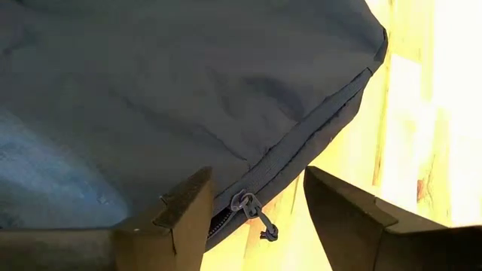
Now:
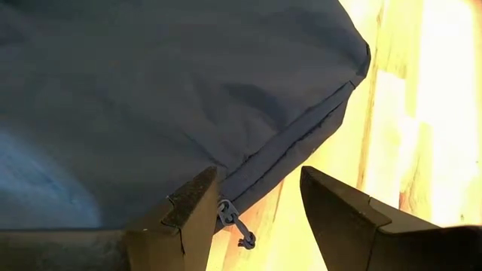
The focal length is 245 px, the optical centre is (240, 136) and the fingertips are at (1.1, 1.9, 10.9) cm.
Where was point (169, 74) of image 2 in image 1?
[184, 68]
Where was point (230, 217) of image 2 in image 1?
[254, 211]
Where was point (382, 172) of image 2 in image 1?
[399, 161]
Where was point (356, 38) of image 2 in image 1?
[373, 22]
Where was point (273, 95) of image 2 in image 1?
[290, 85]
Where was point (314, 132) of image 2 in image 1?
[332, 122]
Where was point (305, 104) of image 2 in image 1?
[323, 93]
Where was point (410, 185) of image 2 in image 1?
[428, 173]
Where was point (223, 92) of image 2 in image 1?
[240, 85]
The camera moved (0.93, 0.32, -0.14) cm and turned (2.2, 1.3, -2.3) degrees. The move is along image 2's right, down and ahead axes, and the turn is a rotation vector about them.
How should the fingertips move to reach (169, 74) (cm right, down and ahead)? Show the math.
Same point in image 1: (184, 68)
Lens distortion: small
Corrected for the turn = (184, 68) rotated by (-2.2, -1.3, 2.3) degrees = (181, 75)
Parallax in x = 181 - 169 = 12 px
Pixels from centre = 181 - 240 = -59 px
Depth = (focal length × move right - pixels from centre × move ahead) / parallax = (245 × 0.93 - (-59) × (-0.14)) / 12 = (227.85 - 8.26) / 12 = 219.59 / 12 = 18.3 cm
Right of the camera = (x - centre x) × depth / focal length = (169 - 240) × 18.3 / 245 = -5.3 cm
Down from the camera = (y - centre y) × depth / focal length = (74 - 136) × 18.3 / 245 = -4.6 cm
Offset = (right, down, depth) - fingertips = (-5.3, -4.6, 18.3) - (1.1, 1.9, 10.9) = (-6.4, -6.5, 7.4) cm
If I closed now, would that point be between the fingertips? no
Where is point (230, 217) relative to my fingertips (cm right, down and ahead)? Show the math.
Same point in image 1: (254, 211)
Lens distortion: small
Corrected for the turn = (254, 211) rotated by (-2.2, -1.3, 2.3) degrees = (245, 222)
Parallax in x = 245 - 230 = 15 px
Pixels from centre = 245 - 240 = 5 px
Depth = (focal length × move right - pixels from centre × move ahead) / parallax = (245 × 0.93 - 5 × (-0.14)) / 15 = (227.85 - (-0.7)) / 15 = 228.55 / 15 = 15.2 cm
Right of the camera = (x - centre x) × depth / focal length = (230 - 240) × 15.2 / 245 = -0.6 cm
Down from the camera = (y - centre y) × depth / focal length = (217 - 136) × 15.2 / 245 = 5.0 cm
Offset = (right, down, depth) - fingertips = (-0.6, 5.0, 15.2) - (1.1, 1.9, 10.9) = (-1.7, 3.1, 4.3) cm
If I closed now, would that point be between the fingertips? no
